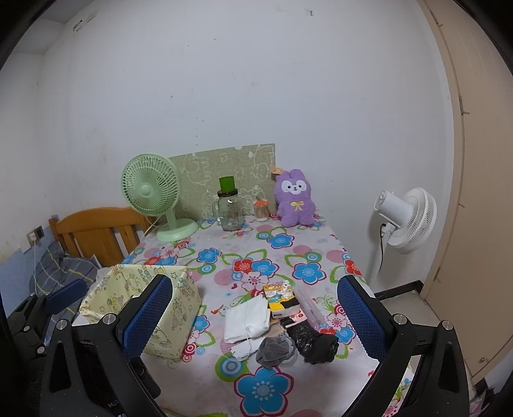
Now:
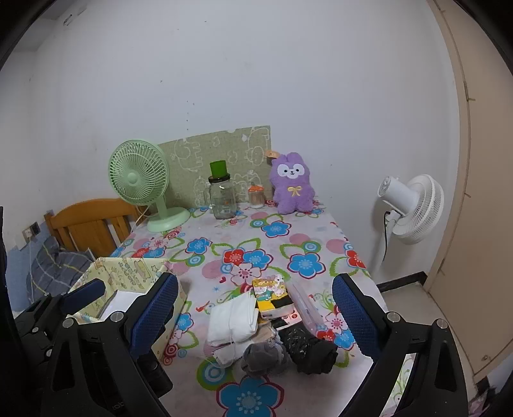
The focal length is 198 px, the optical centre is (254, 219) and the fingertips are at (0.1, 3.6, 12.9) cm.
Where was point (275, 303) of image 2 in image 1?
[284, 304]
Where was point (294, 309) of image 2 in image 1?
[300, 309]
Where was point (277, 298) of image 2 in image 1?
[286, 300]
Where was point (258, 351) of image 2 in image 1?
[272, 342]
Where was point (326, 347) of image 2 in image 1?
[328, 340]
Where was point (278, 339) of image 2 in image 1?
[287, 335]
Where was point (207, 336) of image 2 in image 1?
[224, 334]
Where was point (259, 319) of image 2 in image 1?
[271, 318]
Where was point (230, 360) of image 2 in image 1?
[246, 353]
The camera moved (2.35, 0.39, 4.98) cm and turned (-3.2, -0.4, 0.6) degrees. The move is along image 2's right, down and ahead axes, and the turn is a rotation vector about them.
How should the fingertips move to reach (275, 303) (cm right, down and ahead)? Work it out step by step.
In image 1: (284, 304)
Lens distortion: too large to triangulate
Depth: about 26.5 cm
Right of the camera: about 2.9 cm
Down from the camera: about 12.1 cm
Offset = (right, down, depth) - fingertips = (2.9, 12.1, 26.5) - (0.1, 3.6, 12.9) = (2.8, 8.5, 13.6) cm
Would the fingertips close on that exact spot? no
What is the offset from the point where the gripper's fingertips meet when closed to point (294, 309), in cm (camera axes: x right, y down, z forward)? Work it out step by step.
In image 1: (300, 309)
Lens distortion: too large to triangulate
Depth: about 27.7 cm
Right of the camera: about 6.1 cm
Down from the camera: about 13.7 cm
Offset = (right, down, depth) - fingertips = (6.1, 13.7, 27.7) - (0.1, 3.6, 12.9) = (6.0, 10.1, 14.8) cm
Would the fingertips close on that exact spot? no
